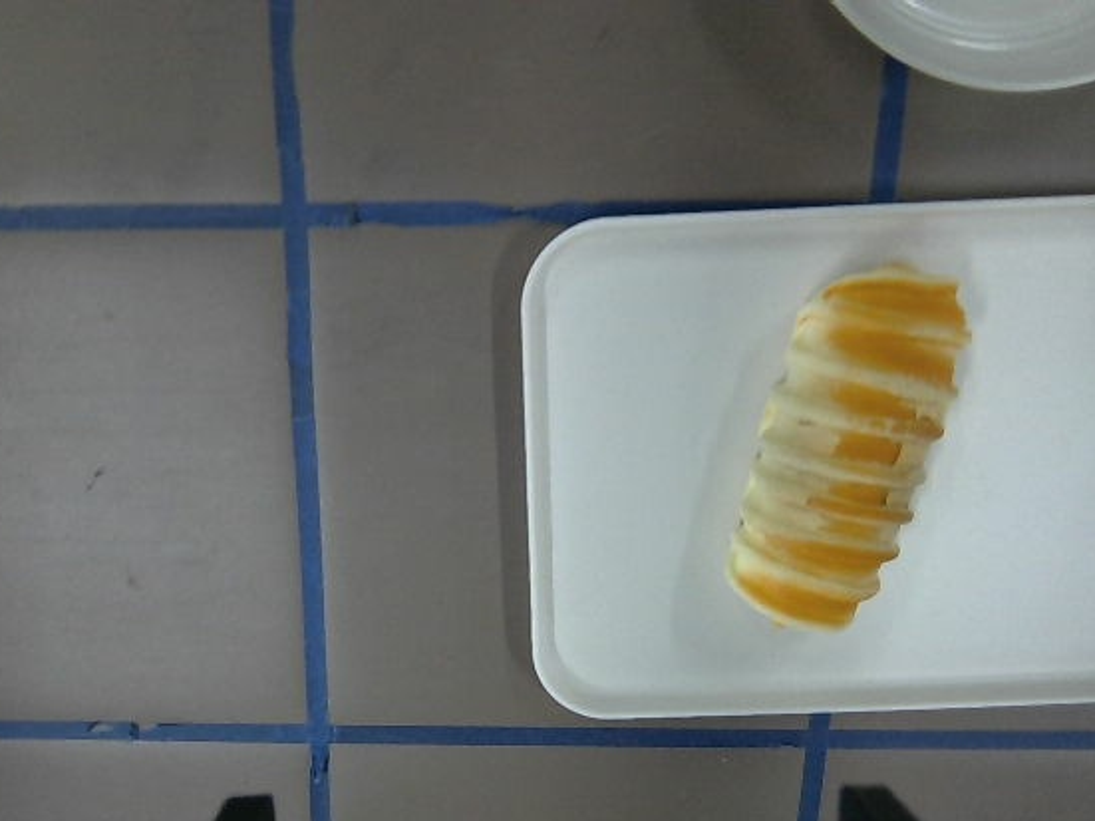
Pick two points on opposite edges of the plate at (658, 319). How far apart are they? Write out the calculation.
True span ≈ 22.5 cm
Edges: (815, 208), (833, 711)
Span in the image = √((833 − 815)² + (711 − 208)²) = 503 px
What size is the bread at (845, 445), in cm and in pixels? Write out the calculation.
True span ≈ 14.7 cm
Edges: (783, 624), (906, 270)
Span in the image = √((906 − 783)² + (624 − 270)²) = 375 px
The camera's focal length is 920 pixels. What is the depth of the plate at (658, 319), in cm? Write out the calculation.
Distance from the camera = focal length × true span ÷ span in the image = 920 × 22.5 ÷ 503 = 41.2 cm
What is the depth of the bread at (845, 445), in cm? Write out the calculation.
Distance from the camera = focal length × true span ÷ span in the image = 920 × 14.7 ÷ 375 = 36.1 cm
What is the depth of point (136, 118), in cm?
36.6
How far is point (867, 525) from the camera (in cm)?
36.1
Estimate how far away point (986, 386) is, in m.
0.39
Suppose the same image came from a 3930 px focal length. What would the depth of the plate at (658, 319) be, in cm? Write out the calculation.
Distance from the camera = focal length × true span ÷ span in the image = 3930 × 22.5 ÷ 503 = 175.8 cm
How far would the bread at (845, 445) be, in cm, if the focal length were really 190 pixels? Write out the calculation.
Distance from the camera = focal length × true span ÷ span in the image = 190 × 14.7 ÷ 375 = 7.4 cm
